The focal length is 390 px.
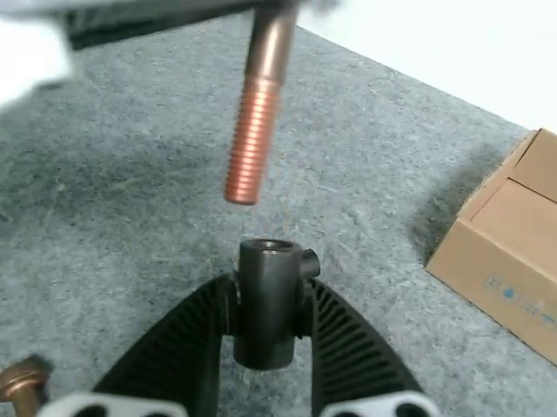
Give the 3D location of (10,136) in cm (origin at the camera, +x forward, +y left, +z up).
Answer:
(30.1, 21.3, 5.6)

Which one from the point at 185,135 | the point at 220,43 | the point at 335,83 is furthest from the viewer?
the point at 220,43

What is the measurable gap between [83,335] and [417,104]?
367 mm

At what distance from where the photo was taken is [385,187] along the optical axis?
0.313 m

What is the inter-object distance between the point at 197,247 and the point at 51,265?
82mm

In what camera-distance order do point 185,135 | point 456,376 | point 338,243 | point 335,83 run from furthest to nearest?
1. point 335,83
2. point 185,135
3. point 338,243
4. point 456,376

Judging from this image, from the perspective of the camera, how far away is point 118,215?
0.848 ft

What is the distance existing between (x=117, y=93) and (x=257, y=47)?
317 mm

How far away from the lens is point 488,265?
0.221 meters

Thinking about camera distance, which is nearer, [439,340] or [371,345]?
[371,345]

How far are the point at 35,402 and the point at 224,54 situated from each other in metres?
0.378

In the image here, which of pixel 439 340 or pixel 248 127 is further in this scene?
pixel 439 340

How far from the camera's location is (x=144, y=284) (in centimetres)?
22.5

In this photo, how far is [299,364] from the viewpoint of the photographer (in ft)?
0.662

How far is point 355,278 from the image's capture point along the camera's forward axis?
0.806ft

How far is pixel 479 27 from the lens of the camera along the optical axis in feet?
1.292

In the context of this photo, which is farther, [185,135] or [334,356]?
[185,135]

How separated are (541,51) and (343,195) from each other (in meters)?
0.251

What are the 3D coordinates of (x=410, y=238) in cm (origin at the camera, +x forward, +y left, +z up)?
(27.6, -8.6, -2.1)

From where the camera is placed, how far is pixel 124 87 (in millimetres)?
370

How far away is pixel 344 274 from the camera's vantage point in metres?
0.246

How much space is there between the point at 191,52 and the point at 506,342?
0.402m

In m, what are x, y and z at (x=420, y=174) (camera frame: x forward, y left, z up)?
(0.331, -0.112, 0.030)
